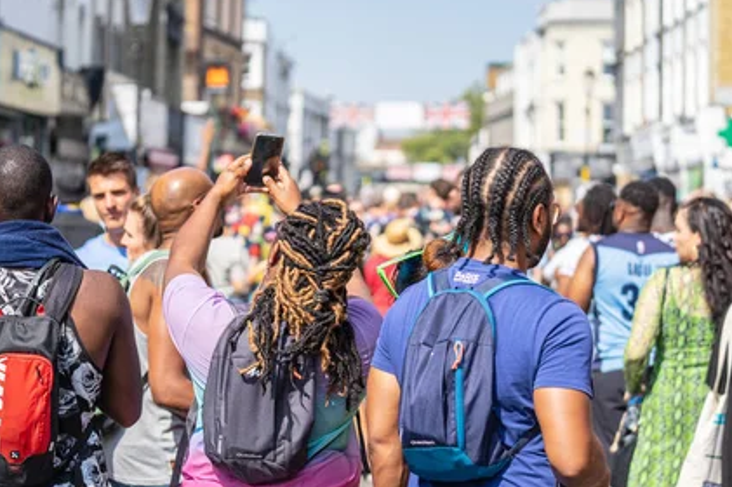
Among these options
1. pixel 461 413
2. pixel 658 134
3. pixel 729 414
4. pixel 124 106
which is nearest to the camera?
pixel 461 413

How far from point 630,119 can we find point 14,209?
6218 centimetres

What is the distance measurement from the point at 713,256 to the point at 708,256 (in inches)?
0.9

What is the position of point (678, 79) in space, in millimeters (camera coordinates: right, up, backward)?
(9362, 4915, -54306)

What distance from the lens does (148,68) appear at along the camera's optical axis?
45654mm

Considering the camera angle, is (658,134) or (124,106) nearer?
(124,106)

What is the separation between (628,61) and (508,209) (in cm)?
6273

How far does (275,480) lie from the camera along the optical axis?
4485 millimetres

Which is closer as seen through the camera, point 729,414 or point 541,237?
point 541,237

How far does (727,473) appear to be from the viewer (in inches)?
276

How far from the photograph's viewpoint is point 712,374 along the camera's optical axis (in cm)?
723

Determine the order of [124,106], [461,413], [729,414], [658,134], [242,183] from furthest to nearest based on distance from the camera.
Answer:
[658,134] → [124,106] → [729,414] → [242,183] → [461,413]

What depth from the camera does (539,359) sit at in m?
3.95

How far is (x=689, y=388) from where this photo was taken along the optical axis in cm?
778

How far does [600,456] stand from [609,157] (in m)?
68.1

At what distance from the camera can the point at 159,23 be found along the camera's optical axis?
151 ft

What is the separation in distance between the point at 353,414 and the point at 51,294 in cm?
83

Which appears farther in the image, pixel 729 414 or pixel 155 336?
pixel 729 414

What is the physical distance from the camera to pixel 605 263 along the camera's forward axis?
29.8 feet

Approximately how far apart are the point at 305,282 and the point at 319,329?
4.9 inches

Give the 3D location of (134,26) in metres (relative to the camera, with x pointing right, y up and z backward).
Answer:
(-5.55, 5.19, -43.56)

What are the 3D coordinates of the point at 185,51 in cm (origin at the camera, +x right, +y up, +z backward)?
(-558, 593, -5604)

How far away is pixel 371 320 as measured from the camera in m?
4.69
